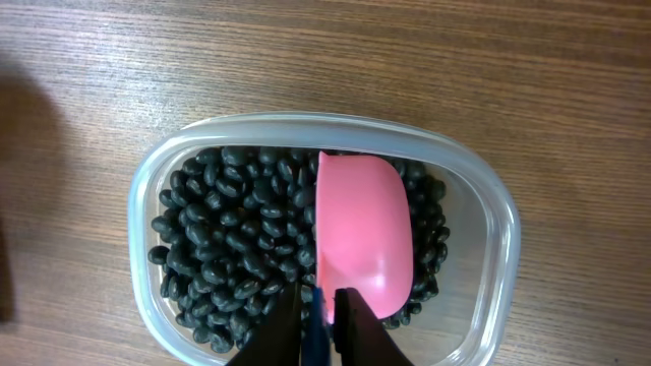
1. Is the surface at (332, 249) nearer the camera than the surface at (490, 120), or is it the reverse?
It's the surface at (332, 249).
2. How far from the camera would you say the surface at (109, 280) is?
The camera is 23.8 centimetres from the surface at (109, 280).
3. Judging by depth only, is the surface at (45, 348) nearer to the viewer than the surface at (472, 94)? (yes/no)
No
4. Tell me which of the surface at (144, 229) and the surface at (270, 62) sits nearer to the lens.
The surface at (144, 229), by the look of it.
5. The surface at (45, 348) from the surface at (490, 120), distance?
It comes to 36.3 centimetres.
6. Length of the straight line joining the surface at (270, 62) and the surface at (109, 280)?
Best guess: 19.4 centimetres.
